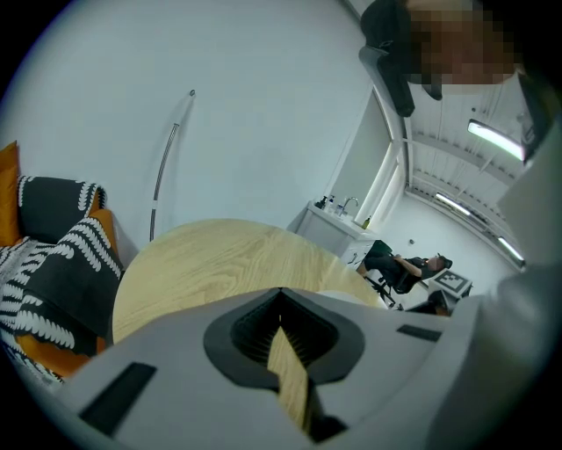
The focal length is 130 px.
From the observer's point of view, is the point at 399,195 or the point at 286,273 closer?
the point at 286,273

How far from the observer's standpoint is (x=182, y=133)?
43.9 cm

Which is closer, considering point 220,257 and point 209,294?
point 209,294

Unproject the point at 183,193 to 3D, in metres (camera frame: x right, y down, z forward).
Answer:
(-0.500, -0.160, 0.573)

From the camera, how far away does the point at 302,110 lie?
2.222 feet

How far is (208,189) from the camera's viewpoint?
0.64 metres

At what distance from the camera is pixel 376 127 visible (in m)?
1.39

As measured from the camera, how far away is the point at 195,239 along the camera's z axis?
267 millimetres

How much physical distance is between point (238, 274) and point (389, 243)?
5.89 meters

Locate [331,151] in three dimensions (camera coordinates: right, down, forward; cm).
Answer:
(41.1, -61.2, 98.0)

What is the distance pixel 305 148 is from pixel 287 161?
17.0 cm

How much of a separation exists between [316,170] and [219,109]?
2.575 ft

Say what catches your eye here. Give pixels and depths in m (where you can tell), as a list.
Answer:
- table (220, 264): 0.232 m
- sink (338, 224): 0.906 m
- seated person (399, 264): 1.348 m
- orange seat (54, 355)

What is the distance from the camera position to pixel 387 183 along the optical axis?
2620 mm

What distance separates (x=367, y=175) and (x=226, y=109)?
2.15 m

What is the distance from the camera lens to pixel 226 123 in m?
0.52

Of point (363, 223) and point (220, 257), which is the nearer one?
point (220, 257)

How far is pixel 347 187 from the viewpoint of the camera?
1.62m
